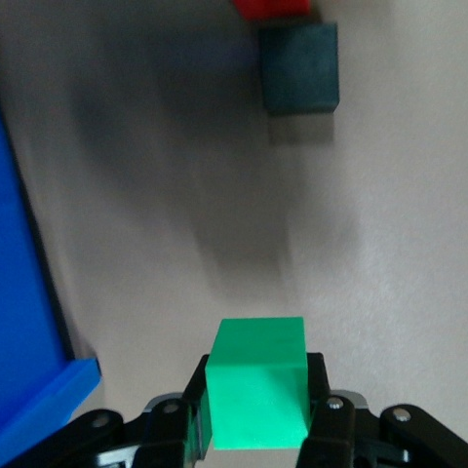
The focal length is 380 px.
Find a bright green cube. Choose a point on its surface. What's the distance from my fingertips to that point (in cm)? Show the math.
Where the fingertips would meet: at (262, 372), depth ≈ 16.4 cm
Bright green cube: at (257, 368), depth ≈ 12.3 cm
Ahead = object depth − fingertip depth = 12.3 − 16.4 = -4.1 cm
Right of the fingertips ≈ 0.1 cm
Down from the fingertips ≈ -1.6 cm
Straight-line distance = √(ahead² + right² + down²) = √((-4.1)² + 0.1² + (-1.6)²) = 4.4 cm
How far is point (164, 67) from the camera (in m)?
0.202
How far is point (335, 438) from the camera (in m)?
0.093
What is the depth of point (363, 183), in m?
0.207
